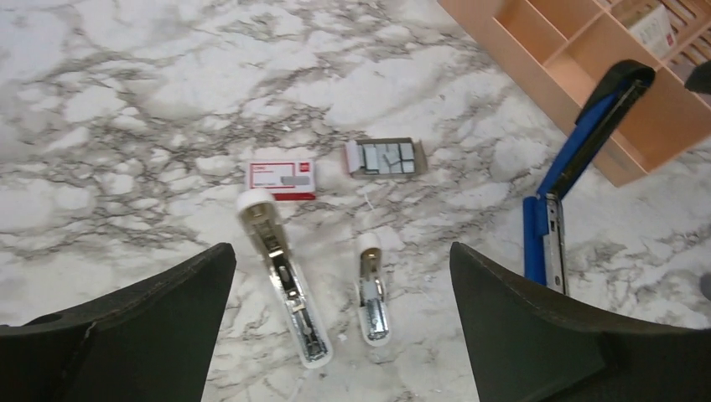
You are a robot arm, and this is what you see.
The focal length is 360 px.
Can I get the width of the red-and-white box at 285,177? [inches] Just the number. 1.6
The red-and-white box at 285,177 — real length? [inches] Just the number. 2.6
Which object lies further away from the lens, the stapler at 625,83 or the red-and-white box at 285,177? red-and-white box
